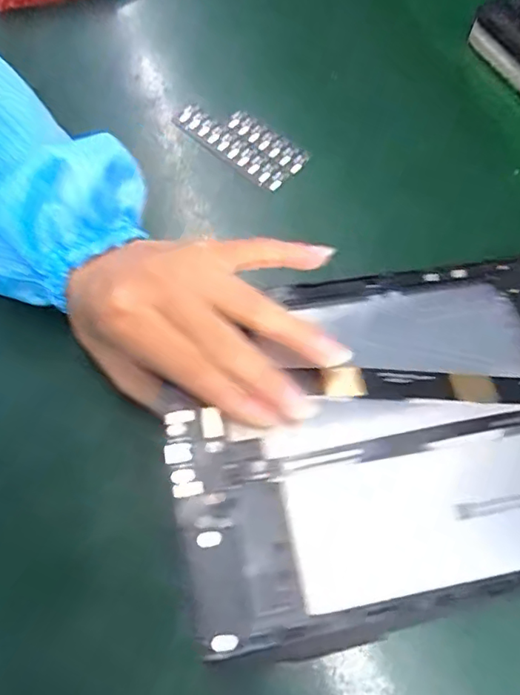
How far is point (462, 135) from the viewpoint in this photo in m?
0.465

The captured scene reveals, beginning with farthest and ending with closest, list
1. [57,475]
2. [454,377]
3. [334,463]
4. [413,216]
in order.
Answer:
[413,216]
[57,475]
[454,377]
[334,463]

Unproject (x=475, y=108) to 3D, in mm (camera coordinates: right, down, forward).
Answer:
(173, -193, 438)

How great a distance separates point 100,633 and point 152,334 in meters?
0.153

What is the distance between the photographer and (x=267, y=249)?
259mm

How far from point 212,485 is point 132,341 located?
6.9 centimetres

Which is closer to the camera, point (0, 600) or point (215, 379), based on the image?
point (215, 379)

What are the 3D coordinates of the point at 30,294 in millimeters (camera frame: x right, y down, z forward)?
(-127, -29, 296)

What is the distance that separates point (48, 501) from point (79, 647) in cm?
7.1

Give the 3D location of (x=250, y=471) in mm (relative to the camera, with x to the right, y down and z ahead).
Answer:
(-4, 52, 236)

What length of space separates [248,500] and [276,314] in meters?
0.080

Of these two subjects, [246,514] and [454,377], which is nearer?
[246,514]

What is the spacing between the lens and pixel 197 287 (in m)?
0.246

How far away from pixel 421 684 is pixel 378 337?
153 millimetres

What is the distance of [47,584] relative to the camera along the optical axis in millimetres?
279

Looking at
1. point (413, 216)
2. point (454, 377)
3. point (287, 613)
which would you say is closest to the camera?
point (287, 613)

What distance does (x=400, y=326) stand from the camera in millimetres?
272

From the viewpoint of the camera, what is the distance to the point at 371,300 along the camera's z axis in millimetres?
278

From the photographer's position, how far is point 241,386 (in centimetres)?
23.7

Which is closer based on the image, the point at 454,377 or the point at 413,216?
the point at 454,377

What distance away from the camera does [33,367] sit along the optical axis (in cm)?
32.0

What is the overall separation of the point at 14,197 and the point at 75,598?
203 millimetres

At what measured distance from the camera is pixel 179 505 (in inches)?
9.00
